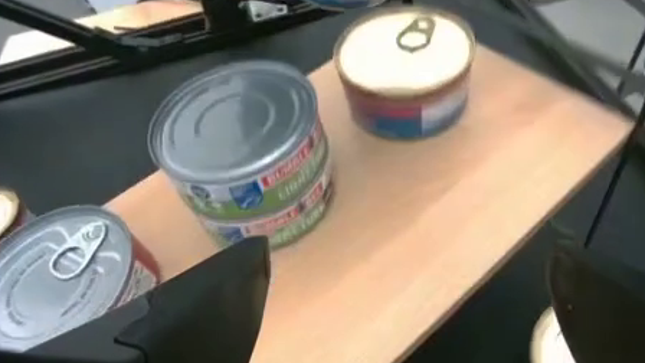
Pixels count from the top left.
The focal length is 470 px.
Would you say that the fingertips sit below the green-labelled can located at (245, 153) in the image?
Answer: Yes.
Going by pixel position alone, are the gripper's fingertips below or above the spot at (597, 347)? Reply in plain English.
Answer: In the 2D image, the gripper's fingertips are above the spot at (597, 347).
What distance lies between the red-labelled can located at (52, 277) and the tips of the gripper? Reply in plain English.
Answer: The Euclidean distance from the gripper fingertips to the red-labelled can located at (52, 277) is 20.5cm.
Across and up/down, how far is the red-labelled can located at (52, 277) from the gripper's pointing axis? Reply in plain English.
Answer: In gripper coordinates, pointing the fingers straight at the red-labelled can located at (52, 277) calls for a shift of 16.6cm left and 6.9cm down.
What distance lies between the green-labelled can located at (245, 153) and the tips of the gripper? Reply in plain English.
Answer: The Euclidean distance from the gripper fingertips to the green-labelled can located at (245, 153) is 12.7cm.
